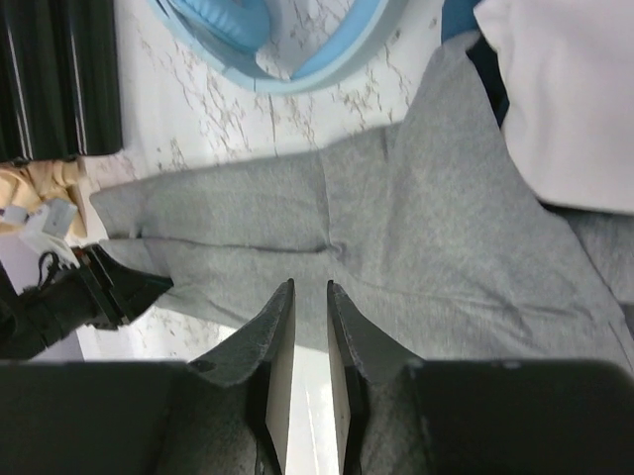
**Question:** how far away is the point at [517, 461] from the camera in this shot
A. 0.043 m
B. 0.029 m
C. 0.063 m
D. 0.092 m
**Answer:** B

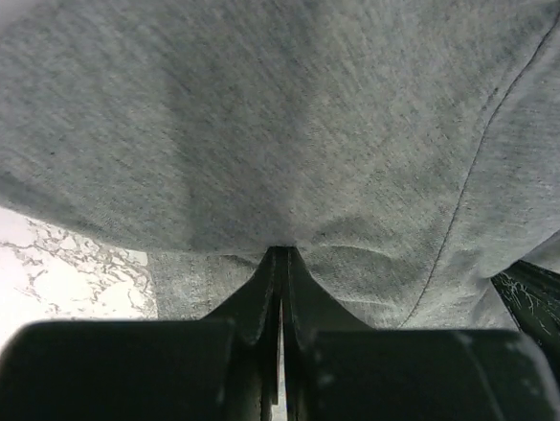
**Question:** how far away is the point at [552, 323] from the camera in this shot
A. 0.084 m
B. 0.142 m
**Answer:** B

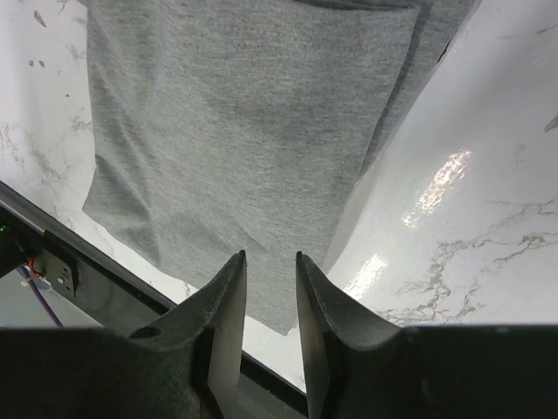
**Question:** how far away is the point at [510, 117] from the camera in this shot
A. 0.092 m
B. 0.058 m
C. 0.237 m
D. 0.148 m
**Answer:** D

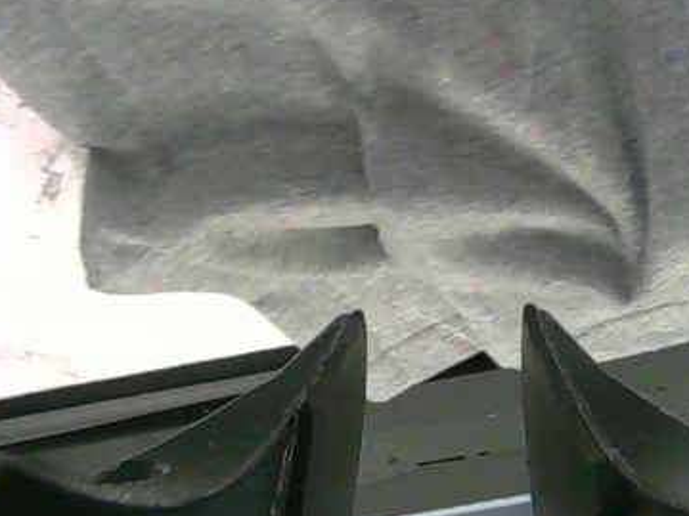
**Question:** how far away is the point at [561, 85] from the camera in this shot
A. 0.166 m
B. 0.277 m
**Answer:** A

